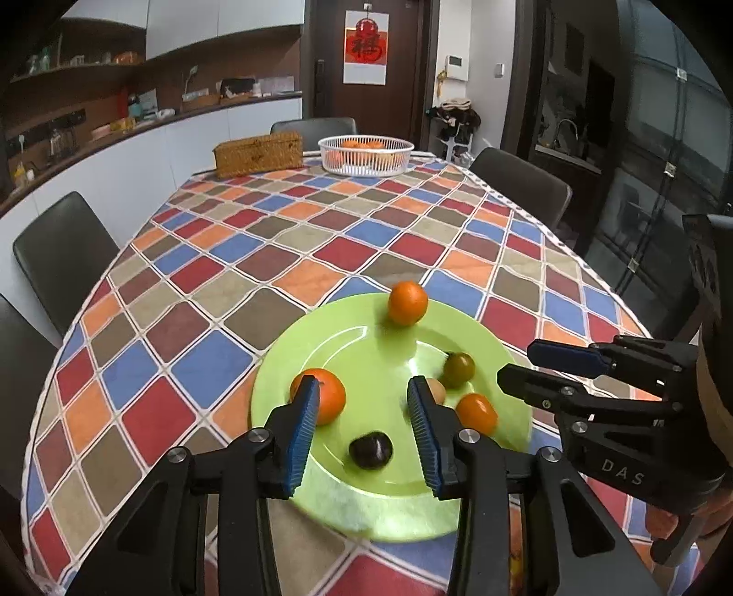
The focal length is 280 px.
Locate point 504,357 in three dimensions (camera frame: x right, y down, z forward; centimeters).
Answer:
(12.6, 4.1, 22.9)

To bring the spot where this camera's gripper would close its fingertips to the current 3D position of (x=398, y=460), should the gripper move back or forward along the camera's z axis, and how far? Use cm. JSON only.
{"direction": "forward", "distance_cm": 4.8}

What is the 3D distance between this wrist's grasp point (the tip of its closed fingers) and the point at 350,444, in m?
0.07

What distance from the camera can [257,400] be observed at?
19.1cm

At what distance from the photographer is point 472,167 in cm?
73.5

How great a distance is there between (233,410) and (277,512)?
91mm

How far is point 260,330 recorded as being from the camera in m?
0.27

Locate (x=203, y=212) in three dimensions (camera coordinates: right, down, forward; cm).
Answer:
(-33.3, -20.7, 49.5)

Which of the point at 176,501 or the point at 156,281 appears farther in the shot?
the point at 156,281

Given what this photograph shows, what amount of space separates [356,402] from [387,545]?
0.11m

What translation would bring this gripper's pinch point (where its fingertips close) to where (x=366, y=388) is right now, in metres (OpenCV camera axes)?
(0.003, 0.027, 0.091)

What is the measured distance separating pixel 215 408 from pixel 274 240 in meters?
0.27

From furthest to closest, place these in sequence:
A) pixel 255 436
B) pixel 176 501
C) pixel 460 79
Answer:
pixel 460 79, pixel 255 436, pixel 176 501

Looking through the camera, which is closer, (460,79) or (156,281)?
(156,281)

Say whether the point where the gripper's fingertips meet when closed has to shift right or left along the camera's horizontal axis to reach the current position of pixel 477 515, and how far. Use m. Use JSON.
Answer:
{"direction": "right", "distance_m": 0.026}

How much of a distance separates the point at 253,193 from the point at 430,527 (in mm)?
651

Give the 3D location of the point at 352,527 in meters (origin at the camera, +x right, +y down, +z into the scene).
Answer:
(-0.006, 0.127, 0.131)

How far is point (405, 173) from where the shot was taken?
0.70 meters

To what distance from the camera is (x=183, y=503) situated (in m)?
0.04

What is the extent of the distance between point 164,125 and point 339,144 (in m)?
1.35

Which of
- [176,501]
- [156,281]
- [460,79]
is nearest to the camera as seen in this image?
[176,501]

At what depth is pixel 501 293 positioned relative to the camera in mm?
328

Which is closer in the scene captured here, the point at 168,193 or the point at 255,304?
the point at 255,304

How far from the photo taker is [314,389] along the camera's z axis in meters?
0.11

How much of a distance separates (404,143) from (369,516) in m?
0.83

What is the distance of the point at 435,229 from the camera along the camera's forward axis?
0.45 meters

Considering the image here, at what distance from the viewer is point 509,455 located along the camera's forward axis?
0.228 feet
